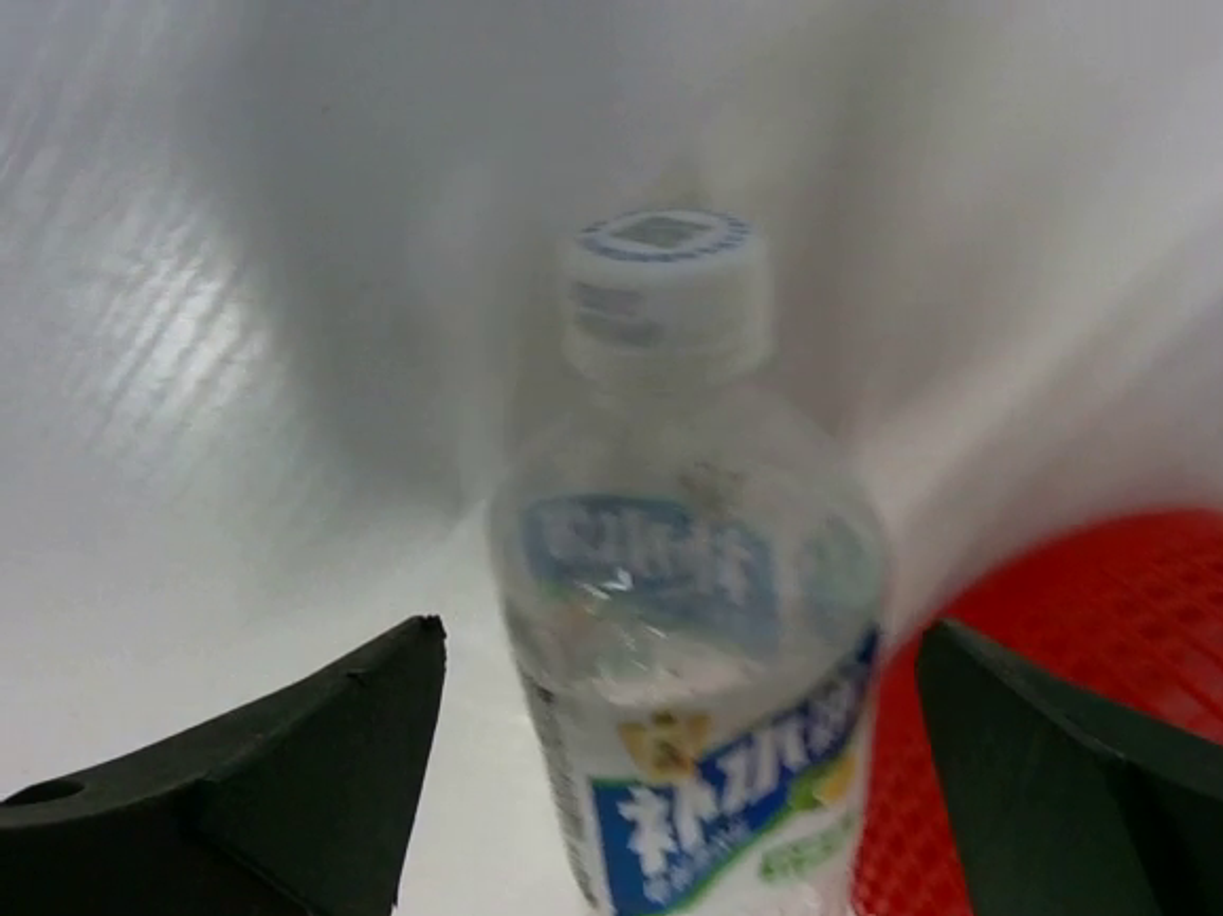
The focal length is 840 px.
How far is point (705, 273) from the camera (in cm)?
11.0
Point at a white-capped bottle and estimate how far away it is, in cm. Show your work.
Position in the image: (688, 548)
Edges: (518, 661), (883, 565)
Apparent size = sqrt((883 - 518)^2 + (661 - 565)^2) = 377 px
True size ≈ 6.1 cm
Depth = focal length * true size / apparent size = 840 * 6.1 / 377 = 13.6 cm
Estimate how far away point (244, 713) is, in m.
0.099
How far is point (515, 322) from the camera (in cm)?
15.0
